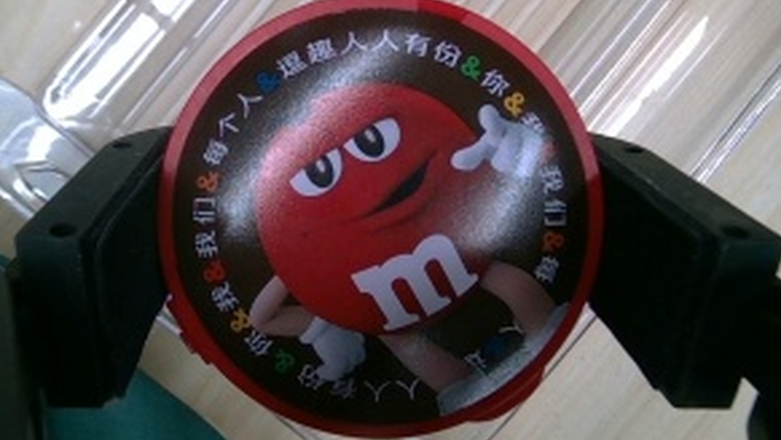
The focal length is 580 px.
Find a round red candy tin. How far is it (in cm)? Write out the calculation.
Pixel: (382, 189)
Edge pixels: (159, 214), (599, 214)
Apparent size = 599 - 159 = 440 px
Real size: about 5.7 cm
Depth = focal length * real size / apparent size = 580 * 5.7 / 440 = 7.5 cm
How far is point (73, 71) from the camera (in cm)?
20.0
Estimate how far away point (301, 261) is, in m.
0.07
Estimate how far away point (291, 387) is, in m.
0.07
